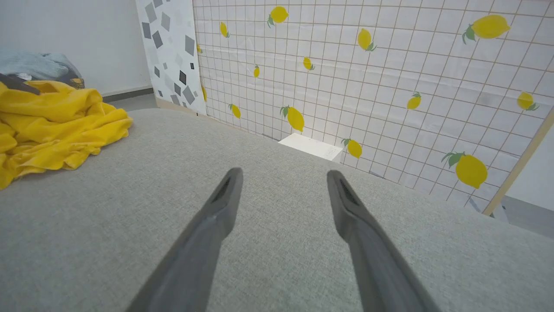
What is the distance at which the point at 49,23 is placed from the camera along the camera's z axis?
3.851 ft

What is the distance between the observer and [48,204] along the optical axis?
0.18m

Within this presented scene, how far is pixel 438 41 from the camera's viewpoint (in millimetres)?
524

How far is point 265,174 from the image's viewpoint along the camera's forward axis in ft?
0.80

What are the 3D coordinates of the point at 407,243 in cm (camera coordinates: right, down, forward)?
(10.4, 7.1, 16.7)

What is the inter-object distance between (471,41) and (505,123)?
0.22m

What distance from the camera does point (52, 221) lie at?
0.17m

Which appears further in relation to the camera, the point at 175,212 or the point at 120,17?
the point at 120,17

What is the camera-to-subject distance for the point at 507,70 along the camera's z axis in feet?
1.53

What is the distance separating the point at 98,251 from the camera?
5.75 inches

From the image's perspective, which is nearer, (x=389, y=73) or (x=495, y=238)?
(x=495, y=238)

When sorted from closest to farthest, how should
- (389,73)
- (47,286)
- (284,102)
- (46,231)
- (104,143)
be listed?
(47,286)
(46,231)
(104,143)
(389,73)
(284,102)

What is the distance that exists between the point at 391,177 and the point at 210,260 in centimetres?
77.7

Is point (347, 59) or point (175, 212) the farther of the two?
point (347, 59)

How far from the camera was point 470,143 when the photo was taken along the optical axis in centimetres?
56.1

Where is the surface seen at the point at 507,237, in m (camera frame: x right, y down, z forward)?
(0.210, 0.076, 0.183)

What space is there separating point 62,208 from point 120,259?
0.10m

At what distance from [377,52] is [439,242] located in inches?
23.48

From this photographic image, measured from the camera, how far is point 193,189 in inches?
8.24

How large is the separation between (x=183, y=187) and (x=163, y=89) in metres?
1.38

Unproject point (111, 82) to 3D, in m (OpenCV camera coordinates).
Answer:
(-1.221, -0.530, 1.549)

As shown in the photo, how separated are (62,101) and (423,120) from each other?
2.566 feet

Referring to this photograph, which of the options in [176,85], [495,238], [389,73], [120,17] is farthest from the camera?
[120,17]
